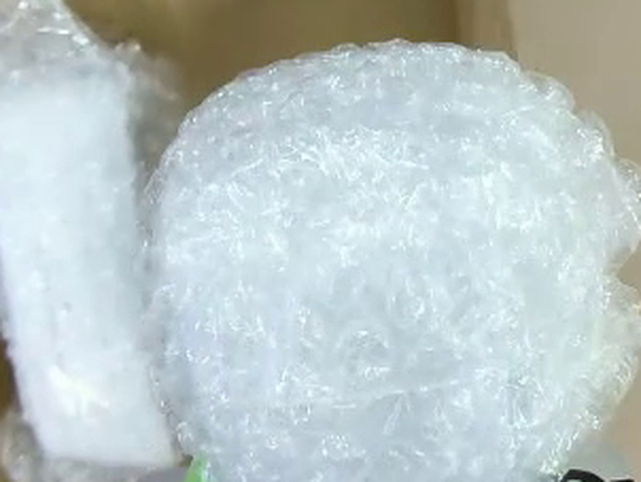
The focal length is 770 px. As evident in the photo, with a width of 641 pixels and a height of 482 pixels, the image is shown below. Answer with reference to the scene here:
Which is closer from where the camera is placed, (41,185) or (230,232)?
(230,232)

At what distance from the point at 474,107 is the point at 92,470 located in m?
0.20

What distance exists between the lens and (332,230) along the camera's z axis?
0.345 feet

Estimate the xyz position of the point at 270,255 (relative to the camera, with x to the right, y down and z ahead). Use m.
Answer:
(-0.007, 0.002, 0.107)

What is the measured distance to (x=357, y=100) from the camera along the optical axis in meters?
0.11

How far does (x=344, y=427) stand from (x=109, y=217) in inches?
5.53

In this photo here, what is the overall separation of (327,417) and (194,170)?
4.1cm

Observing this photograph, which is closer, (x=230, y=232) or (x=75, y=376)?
(x=230, y=232)

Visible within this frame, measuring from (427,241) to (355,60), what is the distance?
0.114 ft

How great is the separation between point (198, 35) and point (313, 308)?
0.20 metres

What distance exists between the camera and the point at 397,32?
0.28 meters

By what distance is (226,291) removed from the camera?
0.355ft

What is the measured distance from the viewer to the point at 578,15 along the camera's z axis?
272mm

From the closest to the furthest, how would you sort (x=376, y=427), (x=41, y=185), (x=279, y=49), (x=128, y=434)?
(x=376, y=427) < (x=41, y=185) < (x=128, y=434) < (x=279, y=49)

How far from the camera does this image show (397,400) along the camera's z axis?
104mm

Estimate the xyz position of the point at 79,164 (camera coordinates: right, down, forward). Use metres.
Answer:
(-0.071, -0.022, 0.219)

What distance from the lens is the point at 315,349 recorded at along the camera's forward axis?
10.5cm

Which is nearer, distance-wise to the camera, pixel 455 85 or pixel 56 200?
pixel 455 85

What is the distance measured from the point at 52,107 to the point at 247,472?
0.474 ft

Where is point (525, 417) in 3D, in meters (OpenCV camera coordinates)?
(0.029, 0.025, 0.105)

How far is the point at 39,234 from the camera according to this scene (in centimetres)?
22.4

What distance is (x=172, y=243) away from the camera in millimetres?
112

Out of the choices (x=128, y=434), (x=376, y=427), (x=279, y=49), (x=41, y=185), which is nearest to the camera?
(x=376, y=427)
